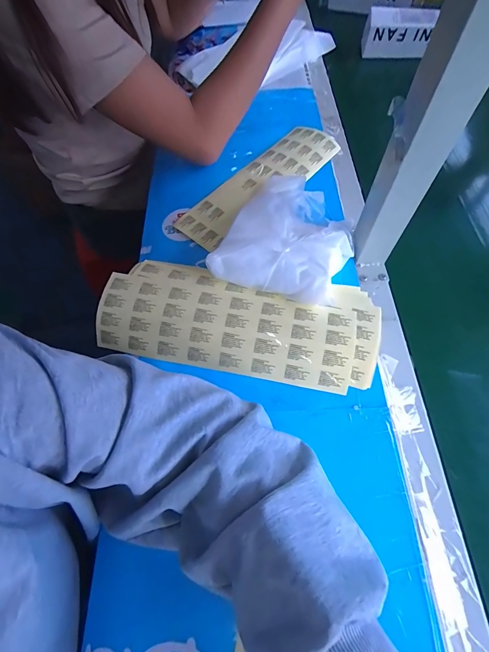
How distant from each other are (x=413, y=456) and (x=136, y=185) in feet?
2.124

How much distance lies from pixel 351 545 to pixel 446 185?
165.3 centimetres

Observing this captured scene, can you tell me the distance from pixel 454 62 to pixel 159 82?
334mm

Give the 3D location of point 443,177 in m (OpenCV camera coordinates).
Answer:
(0.892, -0.665, 1.367)

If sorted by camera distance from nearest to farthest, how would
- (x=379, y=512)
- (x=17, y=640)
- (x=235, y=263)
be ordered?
1. (x=17, y=640)
2. (x=379, y=512)
3. (x=235, y=263)

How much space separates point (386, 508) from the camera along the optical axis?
0.936 ft

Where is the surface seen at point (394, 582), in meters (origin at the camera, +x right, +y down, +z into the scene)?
(0.128, 0.219, 0.261)

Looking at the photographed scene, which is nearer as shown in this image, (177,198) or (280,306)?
(280,306)

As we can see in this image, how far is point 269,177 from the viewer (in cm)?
47.3

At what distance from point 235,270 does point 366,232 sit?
16.8 centimetres

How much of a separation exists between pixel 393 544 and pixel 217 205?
1.504 ft

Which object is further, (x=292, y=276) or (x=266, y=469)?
(x=292, y=276)

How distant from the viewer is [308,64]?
2.113 ft

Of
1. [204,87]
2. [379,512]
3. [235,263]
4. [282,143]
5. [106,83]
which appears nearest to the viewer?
[379,512]

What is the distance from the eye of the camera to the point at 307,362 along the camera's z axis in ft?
1.078

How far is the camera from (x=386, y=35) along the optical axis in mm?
654

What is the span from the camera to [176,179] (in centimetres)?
48.7

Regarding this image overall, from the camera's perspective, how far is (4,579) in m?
0.192

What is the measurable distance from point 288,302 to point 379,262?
0.155 metres

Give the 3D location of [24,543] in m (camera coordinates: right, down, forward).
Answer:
(-0.146, 0.144, 0.202)

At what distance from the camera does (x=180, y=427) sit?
0.233 meters

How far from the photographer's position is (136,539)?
10.71 inches

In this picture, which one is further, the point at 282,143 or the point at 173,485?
the point at 282,143
